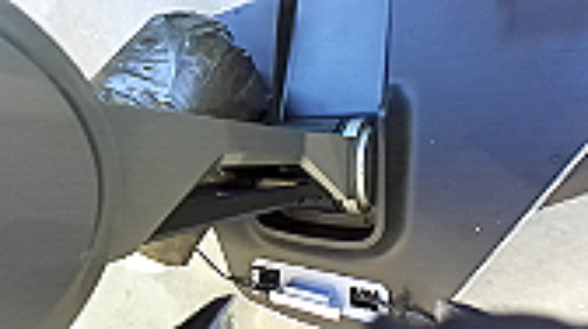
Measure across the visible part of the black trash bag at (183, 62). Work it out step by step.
Real span: about 16.6 cm
Opposite edges: (116, 55), (255, 71)
Span in pixels = sqrt((255 - 116)^2 + (71 - 55)^2) = 140 px
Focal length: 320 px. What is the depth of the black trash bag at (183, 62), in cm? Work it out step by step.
Distance = focal length * real span / span in pixels = 320 * 16.6 / 140 = 37.9 cm
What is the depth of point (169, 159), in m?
0.168
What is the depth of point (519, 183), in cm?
35.0
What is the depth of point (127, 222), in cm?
15.2
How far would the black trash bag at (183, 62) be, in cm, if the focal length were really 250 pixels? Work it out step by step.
Distance = focal length * real span / span in pixels = 250 * 16.6 / 140 = 29.6 cm
